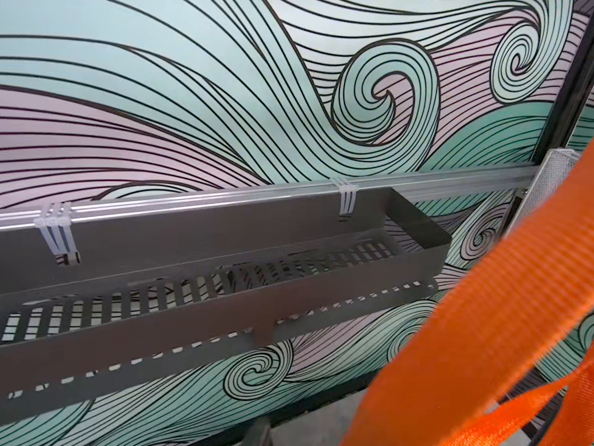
the spot at (118,400) distance from viewpoint	47 cm
the spot at (195,160) distance from viewpoint	36 cm
the spot at (170,345) distance from viewpoint	25 cm
the spot at (422,200) distance from viewpoint	46 cm
